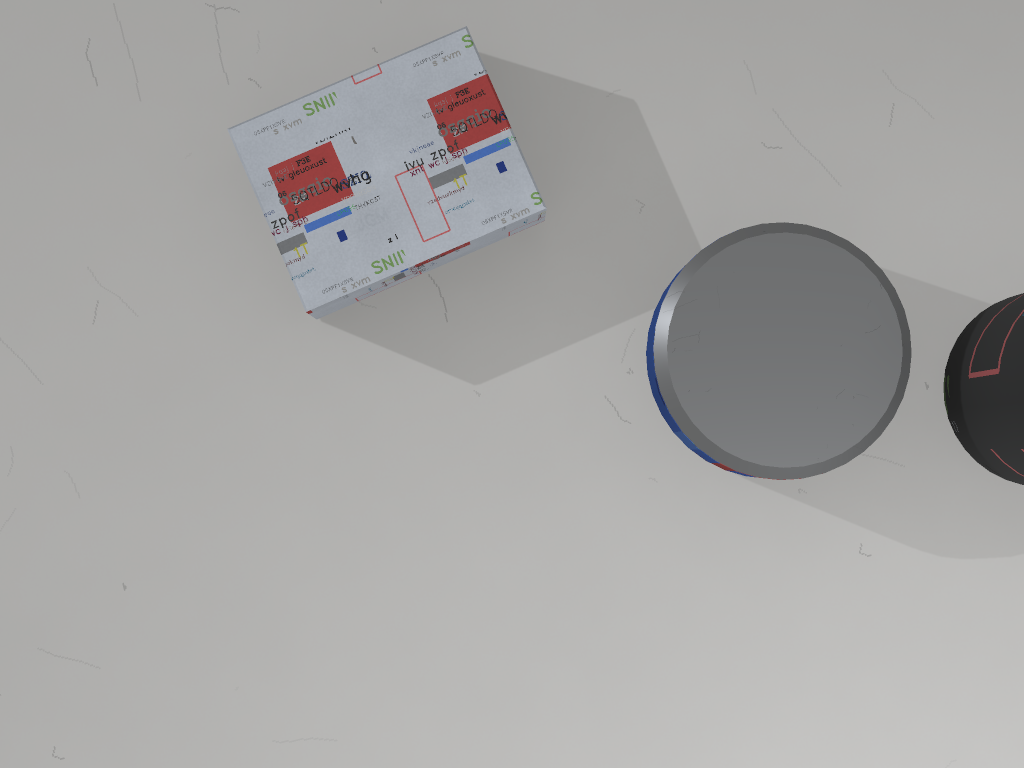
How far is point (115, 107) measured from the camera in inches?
20.62

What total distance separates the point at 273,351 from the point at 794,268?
181 millimetres

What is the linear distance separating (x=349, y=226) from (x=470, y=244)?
41 mm

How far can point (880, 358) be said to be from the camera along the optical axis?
485 mm

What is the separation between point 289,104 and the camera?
494 millimetres

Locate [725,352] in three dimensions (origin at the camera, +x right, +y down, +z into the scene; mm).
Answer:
(70, -10, 485)

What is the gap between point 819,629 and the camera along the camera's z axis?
51.6 cm

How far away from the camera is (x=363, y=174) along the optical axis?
1.617ft

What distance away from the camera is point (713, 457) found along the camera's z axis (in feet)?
1.597

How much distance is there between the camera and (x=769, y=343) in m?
0.485

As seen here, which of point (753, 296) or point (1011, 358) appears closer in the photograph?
point (1011, 358)

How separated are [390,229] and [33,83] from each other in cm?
14.3

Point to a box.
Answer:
(388, 173)

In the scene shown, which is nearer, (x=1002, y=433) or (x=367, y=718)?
(x=1002, y=433)

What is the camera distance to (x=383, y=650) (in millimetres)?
515

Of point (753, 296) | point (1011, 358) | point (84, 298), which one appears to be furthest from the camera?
point (84, 298)

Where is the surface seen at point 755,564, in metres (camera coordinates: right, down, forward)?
(0.085, 0.063, 0.517)

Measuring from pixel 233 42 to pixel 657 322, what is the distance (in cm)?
18.1
